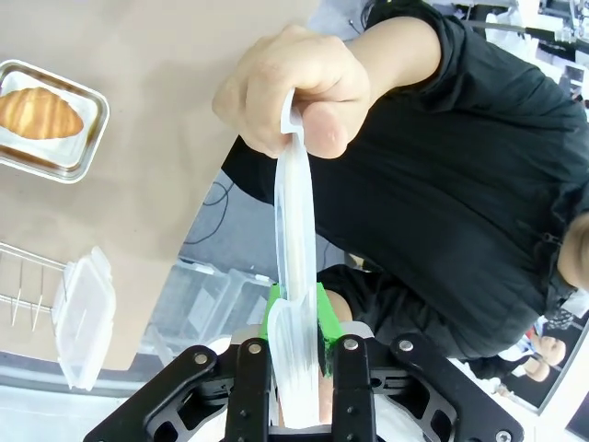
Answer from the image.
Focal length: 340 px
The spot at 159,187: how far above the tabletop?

0 mm.

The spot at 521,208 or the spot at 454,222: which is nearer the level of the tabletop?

The spot at 454,222.

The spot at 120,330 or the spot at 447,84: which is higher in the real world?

The spot at 447,84.

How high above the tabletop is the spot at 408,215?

305 mm.

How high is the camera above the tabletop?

520 mm.

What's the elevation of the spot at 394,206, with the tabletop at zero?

280 mm.

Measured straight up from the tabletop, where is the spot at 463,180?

358 mm.

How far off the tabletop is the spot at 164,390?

455 mm.

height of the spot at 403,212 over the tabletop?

297 mm.

